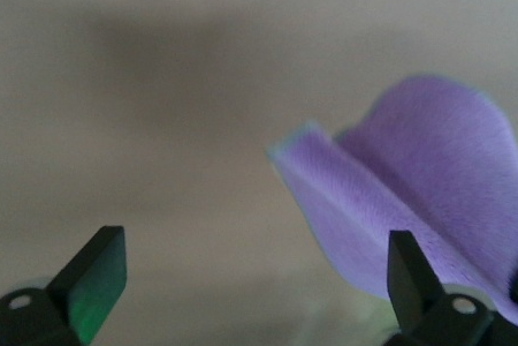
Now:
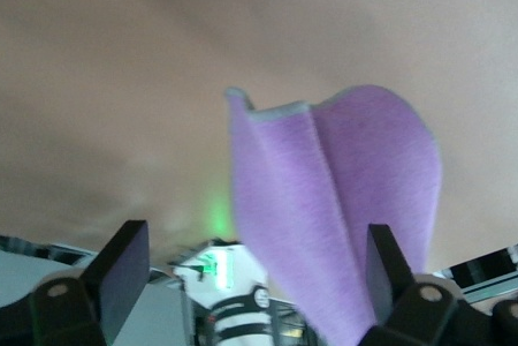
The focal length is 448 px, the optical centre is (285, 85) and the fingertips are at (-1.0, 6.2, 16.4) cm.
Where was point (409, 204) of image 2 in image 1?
[478, 157]
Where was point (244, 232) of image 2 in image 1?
[341, 262]
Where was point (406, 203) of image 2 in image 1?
[475, 157]
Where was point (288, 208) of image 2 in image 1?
[357, 218]
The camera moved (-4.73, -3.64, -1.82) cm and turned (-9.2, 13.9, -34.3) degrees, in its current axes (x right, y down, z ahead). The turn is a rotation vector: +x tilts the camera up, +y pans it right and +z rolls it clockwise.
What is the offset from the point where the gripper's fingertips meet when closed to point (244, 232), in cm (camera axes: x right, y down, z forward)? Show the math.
In image 1: (341, 262)
Lens distortion: small
With the camera's turn undone = (341, 262) rotated by (9.2, -13.9, 34.3) degrees = (151, 159)
Shift in x = 151 - 244 = -93 px
Pixels from centre = 151 - 285 = -134 px
Depth = (focal length * move right - pixels from centre * move ahead) / shift = (448 * (-4.73) - (-134) * (-1.82)) / (-93) = (-2119.04 - 243.88) / (-93) = -2362.92 / (-93) = 25.4 cm
Right of the camera = (x - centre x) * depth / focal length = (244 - 285) * 25.4 / 448 = -2.3 cm
Down from the camera = (y - centre y) * depth / focal length = (232 - 85) * 25.4 / 448 = 8.3 cm
Offset = (right, down, depth) - fingertips = (-2.3, 8.3, 25.4) - (-1.0, 6.2, 16.4) = (-1.3, 2.1, 9.0) cm
Between the fingers? no
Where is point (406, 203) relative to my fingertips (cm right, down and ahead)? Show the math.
In image 1: (475, 157)
Lens distortion: small
With the camera's turn undone = (475, 157) rotated by (9.2, -13.9, 34.3) degrees = (313, 143)
Shift in x = 313 - 406 = -93 px
Pixels from centre = 313 - 285 = 28 px
Depth = (focal length * move right - pixels from centre * move ahead) / shift = (448 * (-4.73) - 28 * (-1.82)) / (-93) = (-2119.04 - (-50.96)) / (-93) = -2068.08 / (-93) = 22.2 cm
Right of the camera = (x - centre x) * depth / focal length = (406 - 285) * 22.2 / 448 = 6.0 cm
Down from the camera = (y - centre y) * depth / focal length = (203 - 85) * 22.2 / 448 = 5.8 cm
Offset = (right, down, depth) - fingertips = (6.0, 5.8, 22.2) - (-1.0, 6.2, 16.4) = (7.0, -0.4, 5.8) cm
Between the fingers? no
